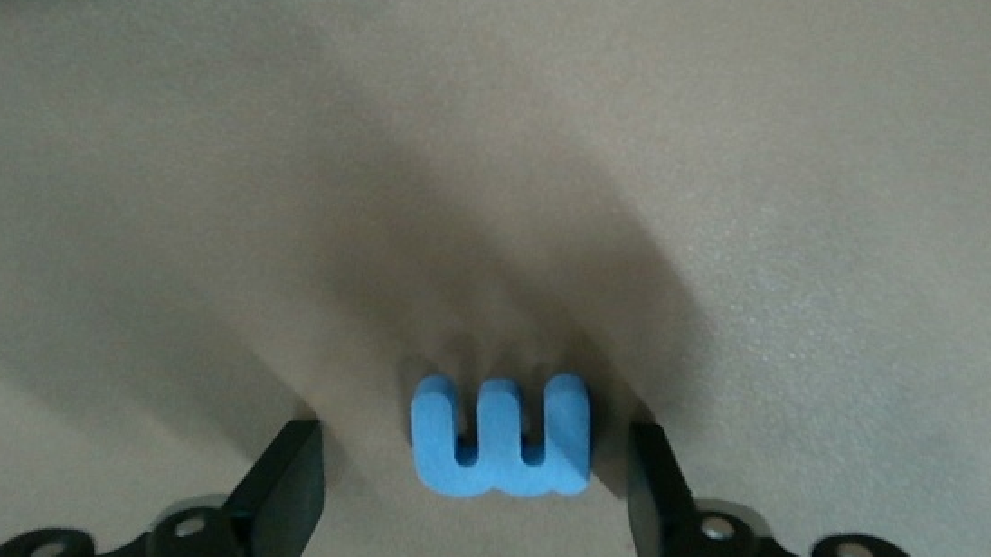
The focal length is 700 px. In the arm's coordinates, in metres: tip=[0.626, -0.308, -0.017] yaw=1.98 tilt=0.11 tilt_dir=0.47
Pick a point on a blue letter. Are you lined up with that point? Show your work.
Blue letter: pixel (498, 436)
Going straight down, the gripper lands at: (473, 477)
Offset right in the image ~ 0.007 m
Offset up in the image ~ 0.020 m
Image right, in the arm's axes = (cos(yaw), sin(yaw)) = (cos(1.98), sin(1.98)) = (-0.398, 0.917)
Image up, in the arm's axes = (-sin(yaw), cos(yaw)) = (-0.917, -0.398)
Move = offset right * image right + offset up * image up = 0.007 * (-0.398, 0.917) + 0.020 * (-0.917, -0.398) = (-0.021, -0.002) m
New position = tip + move = (0.626, -0.308) + (-0.021, -0.002) = (0.605, -0.310) m
Distance to move = sqrt((-0.021)**2 + (-0.002)**2) = 0.021 m
Lined up (within 0.02 m)? 0.021 >= 0.02, so no
